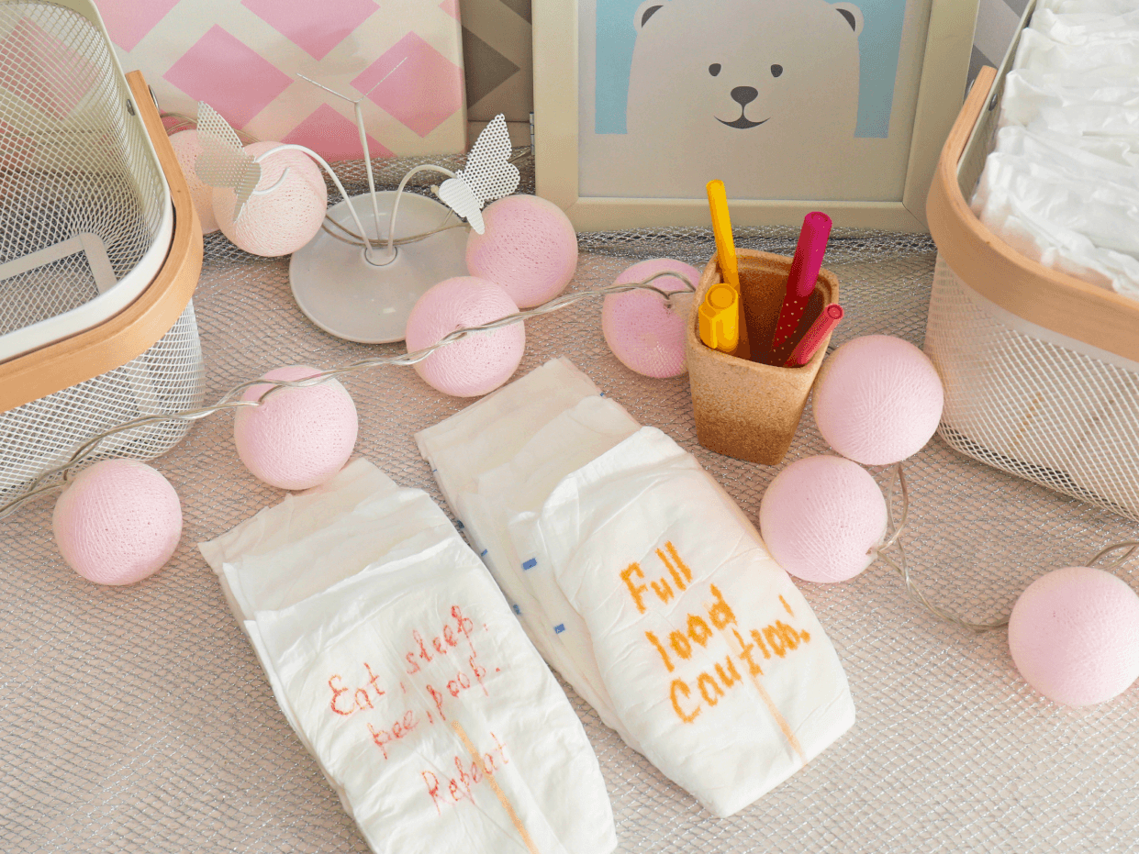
Question: camera to the pink marker @ 801,279 distance pls
In cm, please. Leave out the unit.
Answer: 57.0

Question: please estimate depth for the white wire stand
In cm, please. Leave out the unit.
Answer: 70.2

Question: At what distance from the camera does the cork cup appear? In cm, please. Leave out the unit.
Answer: 57.0

Question: Say the depth of the yellow marker @ 726,252. In cm, please. Leave out the unit.
Answer: 57.7

